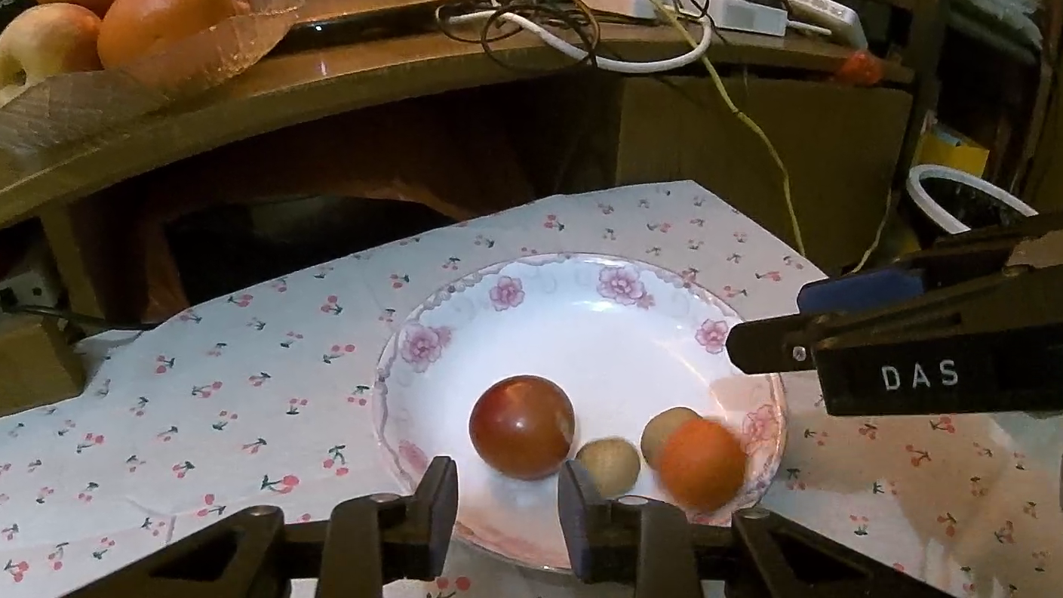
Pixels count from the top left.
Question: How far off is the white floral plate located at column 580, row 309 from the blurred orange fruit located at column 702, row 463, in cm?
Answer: ~13 centimetres

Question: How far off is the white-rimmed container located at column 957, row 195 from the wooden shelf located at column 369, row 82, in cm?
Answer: ~75 centimetres

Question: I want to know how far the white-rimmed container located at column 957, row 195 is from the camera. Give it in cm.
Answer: ~57 centimetres

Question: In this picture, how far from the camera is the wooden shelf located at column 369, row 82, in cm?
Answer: ~30 centimetres

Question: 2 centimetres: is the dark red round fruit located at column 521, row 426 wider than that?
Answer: yes

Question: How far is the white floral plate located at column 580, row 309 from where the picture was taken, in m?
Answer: ~0.30 metres

